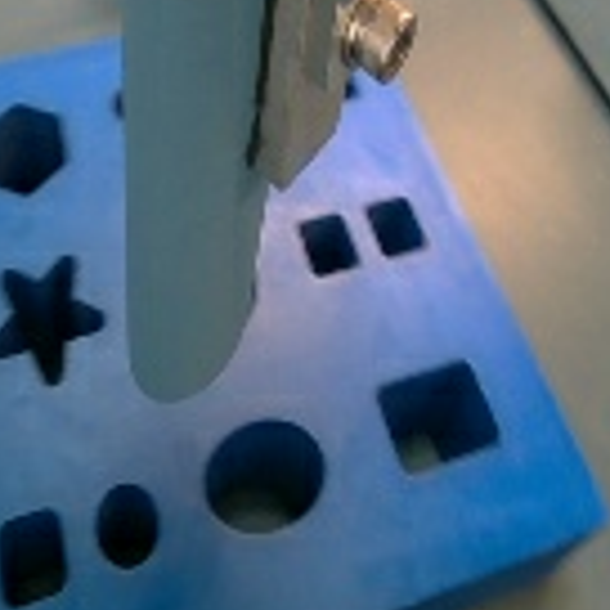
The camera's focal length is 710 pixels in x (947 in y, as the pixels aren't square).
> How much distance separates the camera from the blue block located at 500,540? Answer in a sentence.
The blue block located at 500,540 sits 0.267 metres from the camera.
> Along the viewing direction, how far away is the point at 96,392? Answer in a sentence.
The camera depth at the point at 96,392 is 0.257 metres.
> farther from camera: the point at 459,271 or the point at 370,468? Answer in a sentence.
Between the point at 370,468 and the point at 459,271, the one that lies farther from the camera is the point at 459,271.
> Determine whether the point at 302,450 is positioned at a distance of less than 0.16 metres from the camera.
no
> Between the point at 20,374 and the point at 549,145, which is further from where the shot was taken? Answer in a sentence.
Between the point at 20,374 and the point at 549,145, the one that lies farther from the camera is the point at 549,145.
